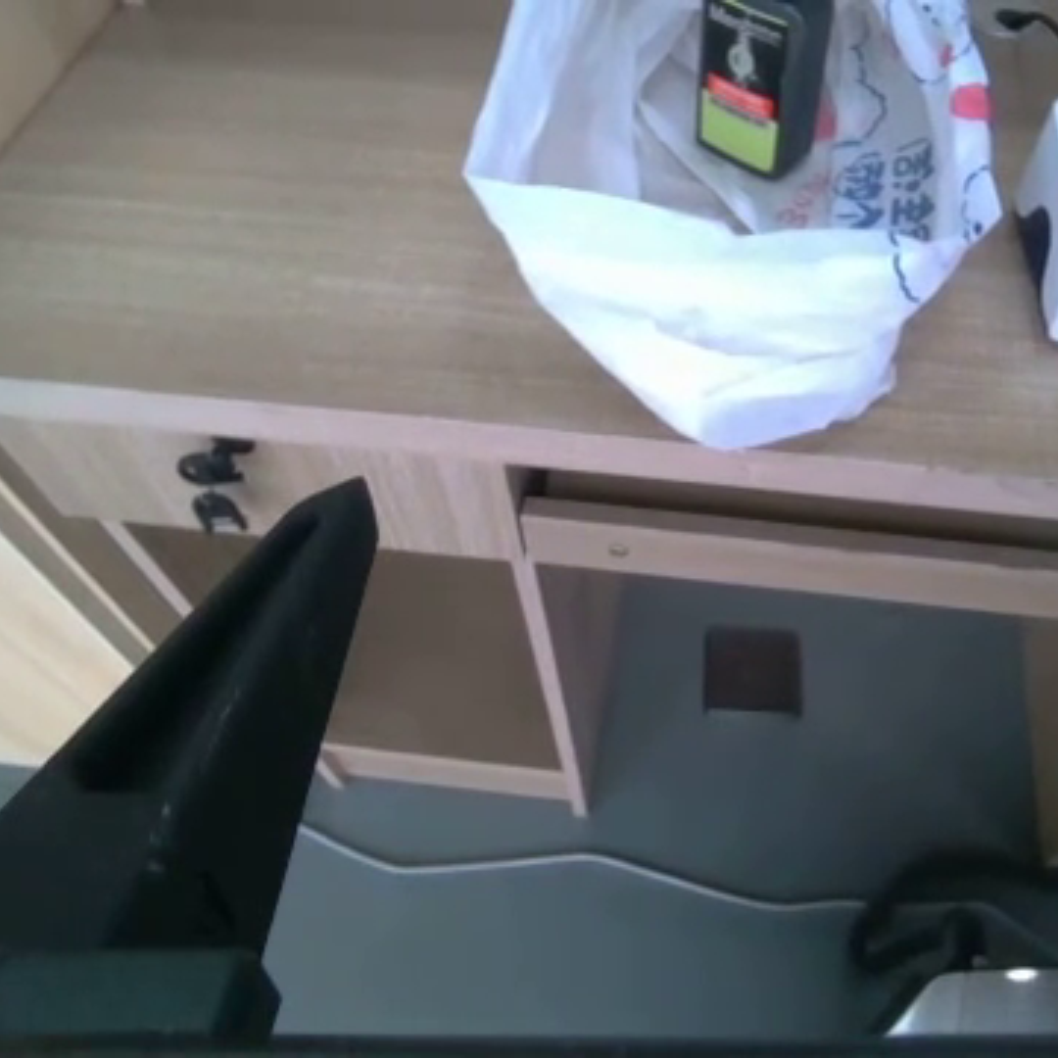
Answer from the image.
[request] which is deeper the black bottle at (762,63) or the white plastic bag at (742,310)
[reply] The black bottle
